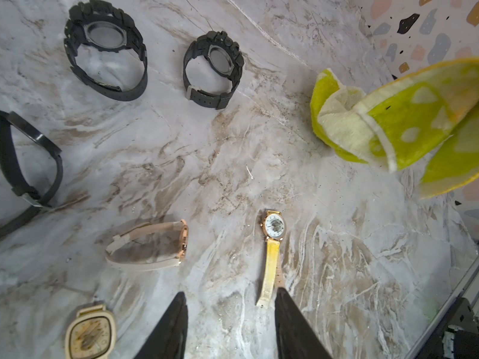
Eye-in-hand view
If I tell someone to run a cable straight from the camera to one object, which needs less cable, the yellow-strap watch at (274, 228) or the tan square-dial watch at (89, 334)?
the tan square-dial watch
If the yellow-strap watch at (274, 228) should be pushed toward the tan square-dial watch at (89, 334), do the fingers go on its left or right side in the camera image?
right
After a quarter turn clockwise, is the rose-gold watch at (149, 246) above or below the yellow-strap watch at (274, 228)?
above
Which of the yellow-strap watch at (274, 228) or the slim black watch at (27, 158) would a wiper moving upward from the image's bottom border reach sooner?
the yellow-strap watch
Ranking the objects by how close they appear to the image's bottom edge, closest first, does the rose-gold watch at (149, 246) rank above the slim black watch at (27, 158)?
yes
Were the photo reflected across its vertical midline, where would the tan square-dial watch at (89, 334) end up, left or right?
right
